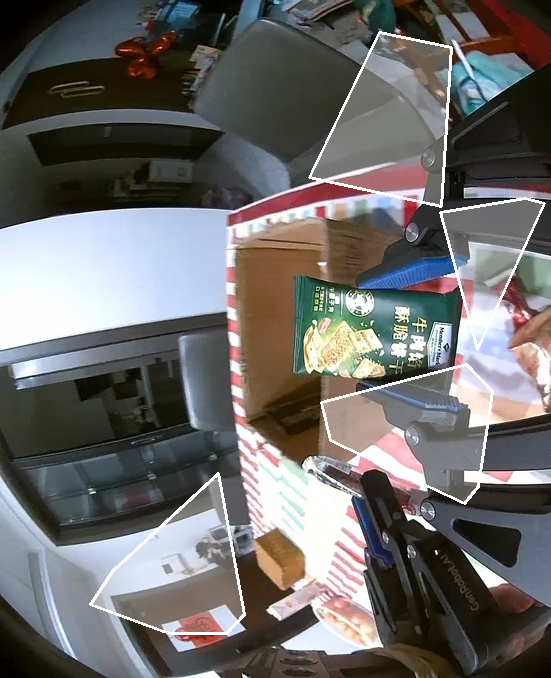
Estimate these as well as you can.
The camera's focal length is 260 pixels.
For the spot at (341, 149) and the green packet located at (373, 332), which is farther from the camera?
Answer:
the spot at (341, 149)
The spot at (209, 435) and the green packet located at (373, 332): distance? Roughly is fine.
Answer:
about 1.90 m
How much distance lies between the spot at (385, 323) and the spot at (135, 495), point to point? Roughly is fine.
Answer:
about 2.11 m
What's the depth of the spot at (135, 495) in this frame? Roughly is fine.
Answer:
about 1.39 m
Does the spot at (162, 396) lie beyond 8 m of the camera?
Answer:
no
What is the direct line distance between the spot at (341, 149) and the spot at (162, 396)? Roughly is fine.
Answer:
about 3.53 m
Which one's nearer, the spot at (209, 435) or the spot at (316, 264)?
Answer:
the spot at (316, 264)
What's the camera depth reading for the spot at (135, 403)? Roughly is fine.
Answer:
about 3.26 m
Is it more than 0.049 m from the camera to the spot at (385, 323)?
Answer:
yes
